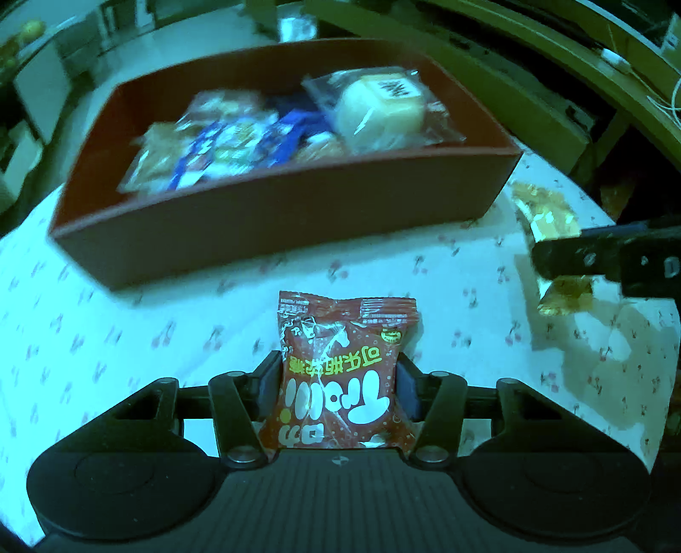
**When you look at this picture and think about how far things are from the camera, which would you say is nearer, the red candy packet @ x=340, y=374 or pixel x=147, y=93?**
the red candy packet @ x=340, y=374

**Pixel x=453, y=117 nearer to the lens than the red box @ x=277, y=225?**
no

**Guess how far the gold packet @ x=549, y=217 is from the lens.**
150 millimetres

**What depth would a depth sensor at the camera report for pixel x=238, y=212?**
154 millimetres

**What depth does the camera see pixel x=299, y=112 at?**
214 millimetres

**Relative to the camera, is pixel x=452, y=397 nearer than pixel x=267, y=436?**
yes

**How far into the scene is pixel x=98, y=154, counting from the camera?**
169 millimetres

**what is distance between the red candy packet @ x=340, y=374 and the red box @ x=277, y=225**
89 millimetres

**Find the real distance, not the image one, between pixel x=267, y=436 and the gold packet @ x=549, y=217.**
188 millimetres

